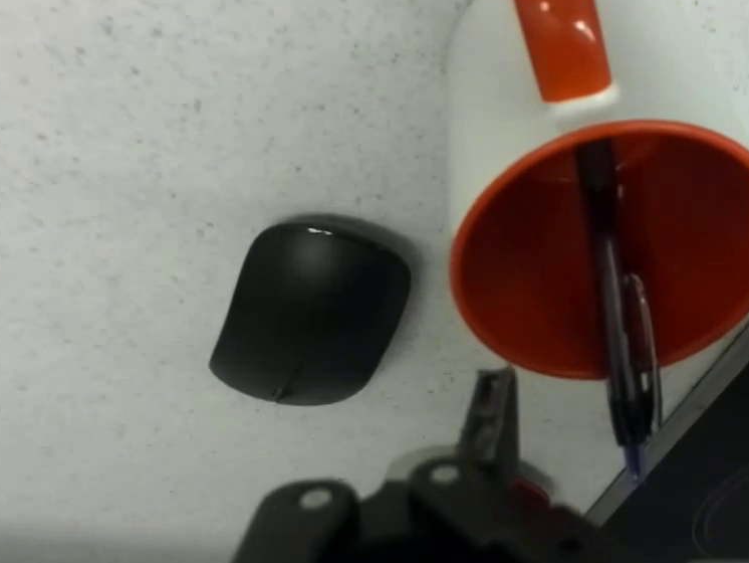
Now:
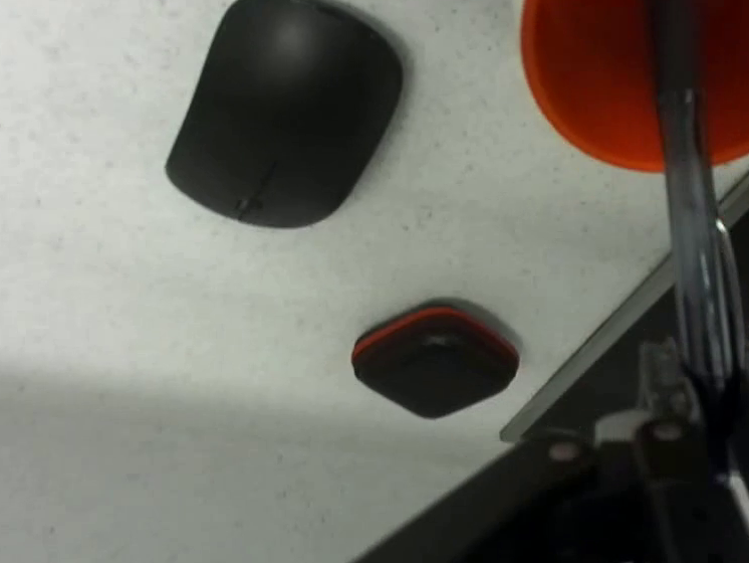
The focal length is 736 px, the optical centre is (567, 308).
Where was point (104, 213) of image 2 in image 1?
[160, 401]
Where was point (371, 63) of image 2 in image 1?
[382, 265]
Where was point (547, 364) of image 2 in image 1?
[583, 497]
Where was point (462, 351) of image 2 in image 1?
hidden
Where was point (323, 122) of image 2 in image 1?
[343, 320]
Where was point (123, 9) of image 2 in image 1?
[169, 242]
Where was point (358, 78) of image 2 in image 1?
[371, 283]
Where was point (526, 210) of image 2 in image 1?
hidden
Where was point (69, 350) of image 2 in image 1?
[134, 517]
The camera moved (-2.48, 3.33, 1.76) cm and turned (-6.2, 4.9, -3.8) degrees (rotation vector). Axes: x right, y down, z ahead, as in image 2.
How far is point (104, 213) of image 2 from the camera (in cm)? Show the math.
Same point in image 1: (160, 401)
Lens distortion: small
With the camera's turn undone = (160, 401) rotated by (6.2, -4.9, 3.8) degrees = (73, 293)
Parallax in y = 293 − 213 = 80 px
Pixels from centre = 293 − 308 = -15 px
Depth = (focal length × move down − pixels from centre × move ahead) ÷ parallax = (736 × 3.33 − (-15) × 1.76) ÷ 80 = (2450.88 − (-26.4)) ÷ 80 = 2477.28 ÷ 80 = 31.0 cm
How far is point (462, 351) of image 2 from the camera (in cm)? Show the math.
Same point in image 1: hidden, so can't triangulate
Depth by eye ≈ 37.8 cm
